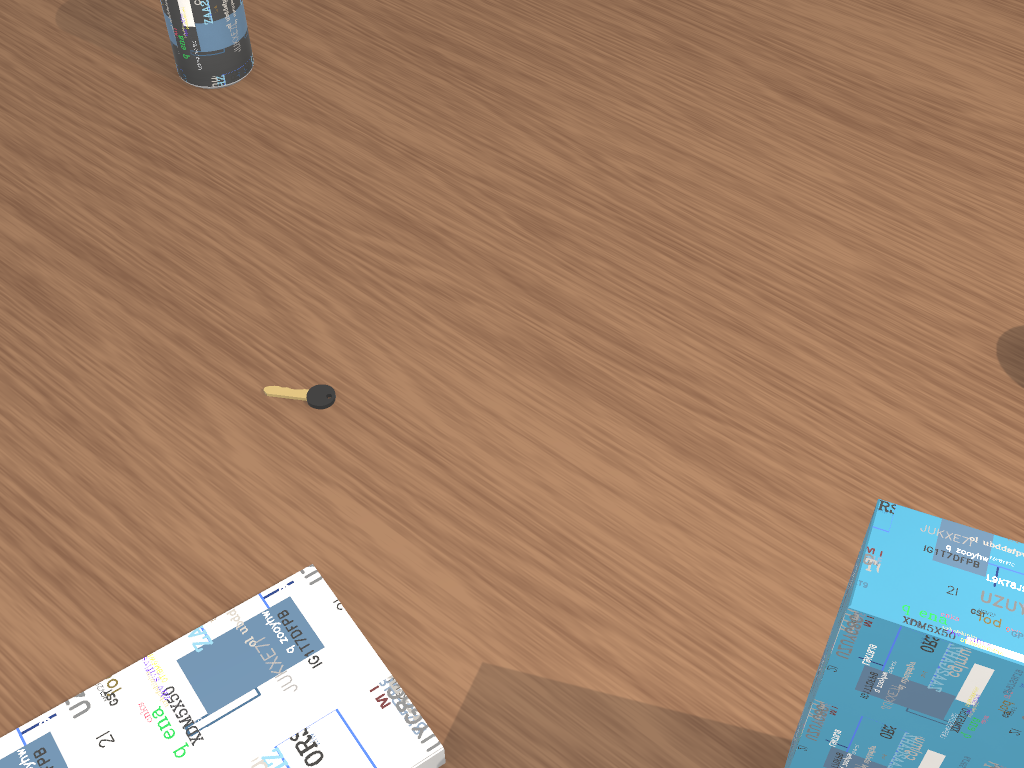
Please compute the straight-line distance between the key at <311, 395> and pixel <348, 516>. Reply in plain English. The vector from the key at <311, 395> to pixel <348, 516> has a length of 102 mm.
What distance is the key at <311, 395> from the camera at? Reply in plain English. From the lens, the key at <311, 395> is about 844 mm away.
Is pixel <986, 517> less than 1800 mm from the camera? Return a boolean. True
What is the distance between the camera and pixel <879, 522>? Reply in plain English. As far as I can tell, pixel <879, 522> is 509 mm from the camera.
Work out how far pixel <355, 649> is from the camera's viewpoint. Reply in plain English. As far as I can tell, pixel <355, 649> is 701 mm from the camera.
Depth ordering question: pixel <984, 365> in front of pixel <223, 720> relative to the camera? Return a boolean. False
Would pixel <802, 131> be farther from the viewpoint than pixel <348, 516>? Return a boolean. True
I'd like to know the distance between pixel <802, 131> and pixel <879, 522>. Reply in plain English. Between pixel <802, 131> and pixel <879, 522>, the distance is 598 mm.
